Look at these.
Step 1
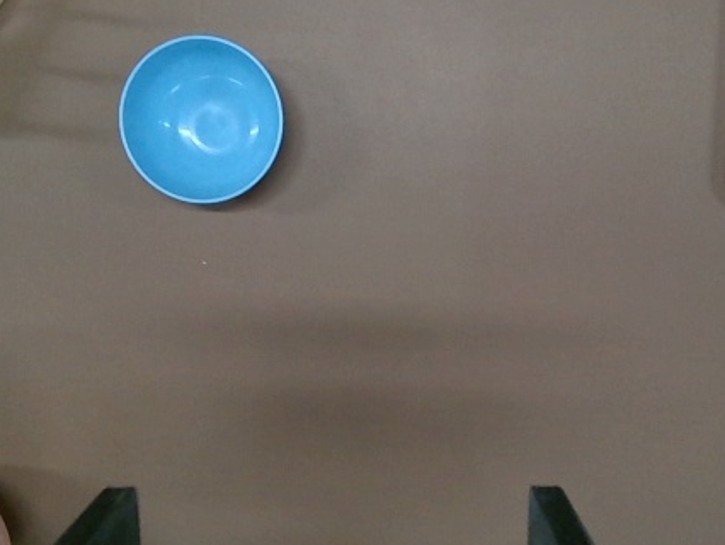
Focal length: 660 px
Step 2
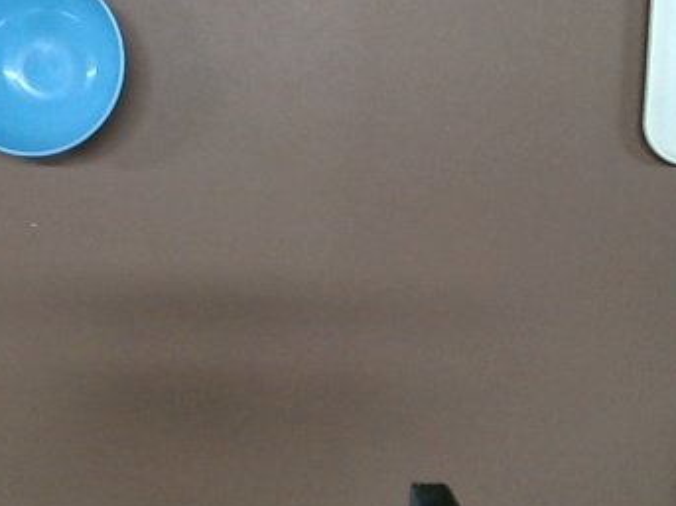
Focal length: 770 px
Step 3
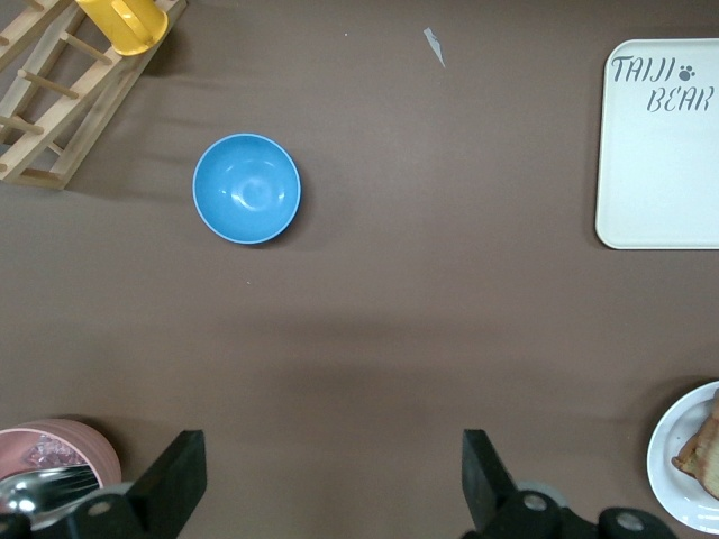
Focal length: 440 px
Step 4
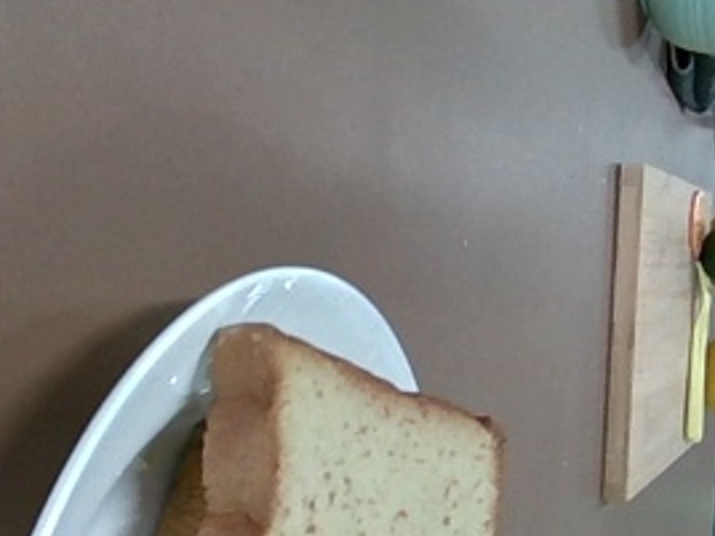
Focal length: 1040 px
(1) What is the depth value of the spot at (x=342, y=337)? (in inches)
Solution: 11.2 inches
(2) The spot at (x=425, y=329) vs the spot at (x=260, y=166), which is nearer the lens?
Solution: the spot at (x=260, y=166)
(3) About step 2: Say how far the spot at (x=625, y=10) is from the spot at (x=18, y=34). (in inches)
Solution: 17.9 inches
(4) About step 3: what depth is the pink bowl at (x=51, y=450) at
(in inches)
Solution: 23.8 inches
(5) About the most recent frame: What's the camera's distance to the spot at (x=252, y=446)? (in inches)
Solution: 8.6 inches
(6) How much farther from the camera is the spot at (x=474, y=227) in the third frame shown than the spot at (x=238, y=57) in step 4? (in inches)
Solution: 11.4 inches
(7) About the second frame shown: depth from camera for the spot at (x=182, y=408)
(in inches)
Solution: 24.1 inches
